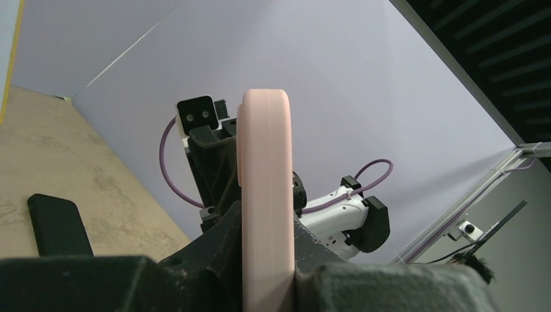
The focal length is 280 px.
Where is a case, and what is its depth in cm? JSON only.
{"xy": [265, 162], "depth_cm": 6.7}
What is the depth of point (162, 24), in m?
0.85
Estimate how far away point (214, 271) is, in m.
0.07
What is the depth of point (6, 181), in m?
0.43
